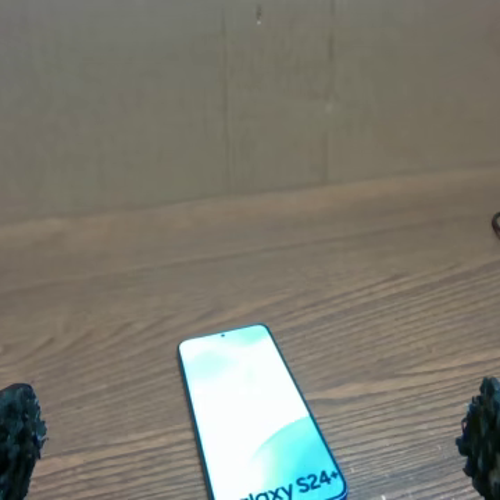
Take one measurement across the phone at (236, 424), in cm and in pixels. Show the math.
True size ≈ 7.3 cm
Edges: (197, 433), (308, 409)
Size in the image = √((308 − 197)² + (433 − 409)²) = 114 px
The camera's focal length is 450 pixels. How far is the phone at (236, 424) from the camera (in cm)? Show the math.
Depth = focal length × true size / size in the image = 450 × 7.3 / 114 = 28.8 cm
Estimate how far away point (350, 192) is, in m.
0.639
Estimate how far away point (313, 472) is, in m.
0.258
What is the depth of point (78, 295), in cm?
43.1
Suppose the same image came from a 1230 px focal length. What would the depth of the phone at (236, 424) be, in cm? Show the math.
Depth = focal length × true size / size in the image = 1230 × 7.3 / 114 = 78.8 cm
